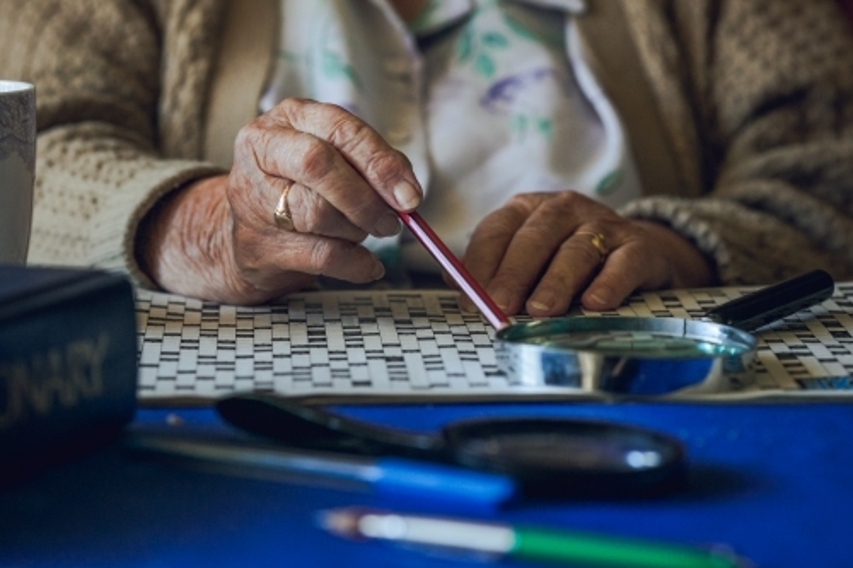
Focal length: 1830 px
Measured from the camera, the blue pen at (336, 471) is 0.66 m away.
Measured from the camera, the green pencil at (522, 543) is 0.59 m away.
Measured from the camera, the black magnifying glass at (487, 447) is 0.66 m away.
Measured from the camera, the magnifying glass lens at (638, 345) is 0.80 m away.
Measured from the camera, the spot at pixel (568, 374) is 0.78 m away.
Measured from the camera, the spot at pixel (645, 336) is 0.82 m away.
